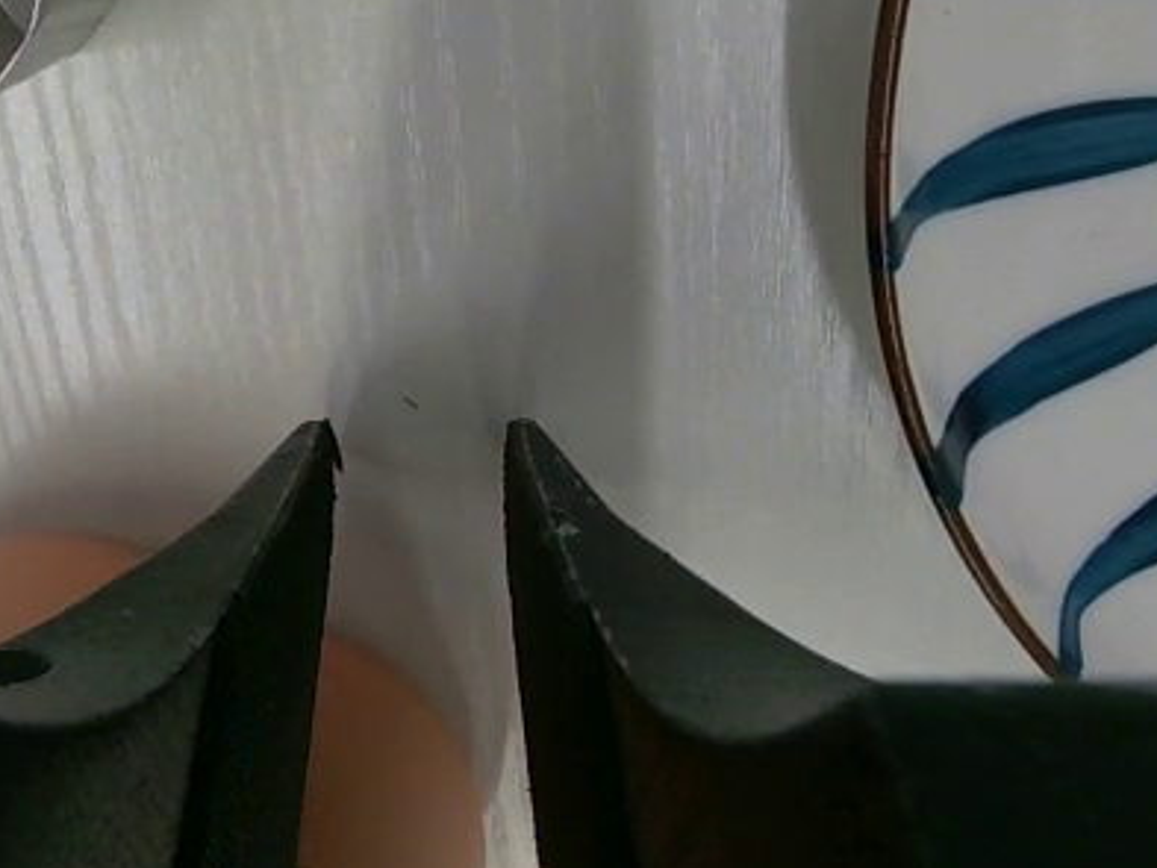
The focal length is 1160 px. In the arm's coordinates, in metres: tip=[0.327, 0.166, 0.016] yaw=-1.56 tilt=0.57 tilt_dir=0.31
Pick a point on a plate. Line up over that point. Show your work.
Plate: at (1126, 163)
Spot straight below the gripper: (417, 428)
Error right in the picture ~ 0.076 m
Error up in the picture ~ 0.041 m
Picture right, in the arm's axes = (cos(yaw), sin(yaw)) = (cos(-1.56), sin(-1.56)) = (0.011, -1.000)
Picture up, in the arm's axes = (-sin(yaw), cos(yaw)) = (1.000, 0.011)
Move = error right * picture right + error up * picture up = 0.076 * (0.011, -1.000) + 0.041 * (1.000, 0.011) = (0.042, -0.076) m
New position = tip + move = (0.327, 0.166) + (0.042, -0.076) = (0.369, 0.090) m
Length of the move = sqrt(0.042**2 + (-0.076)**2) = 0.087 m
Lined up to begin with (within 0.02 m)? 0.087 >= 0.02, so no
